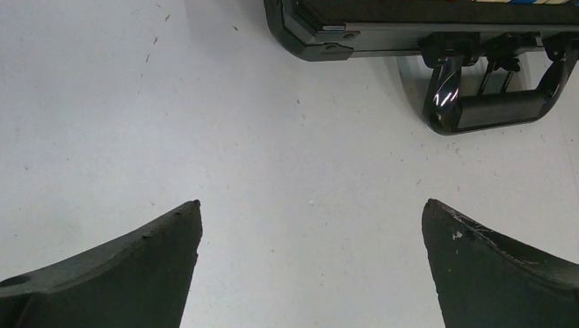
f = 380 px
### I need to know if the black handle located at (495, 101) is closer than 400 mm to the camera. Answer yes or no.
yes

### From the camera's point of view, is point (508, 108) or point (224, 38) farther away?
point (508, 108)

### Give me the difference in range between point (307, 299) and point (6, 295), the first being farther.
161 mm

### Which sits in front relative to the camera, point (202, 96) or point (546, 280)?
point (546, 280)

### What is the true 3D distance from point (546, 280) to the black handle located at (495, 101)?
230 mm

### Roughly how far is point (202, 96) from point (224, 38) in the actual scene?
39 mm

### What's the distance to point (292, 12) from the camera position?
193 mm

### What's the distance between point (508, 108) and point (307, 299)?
200 mm

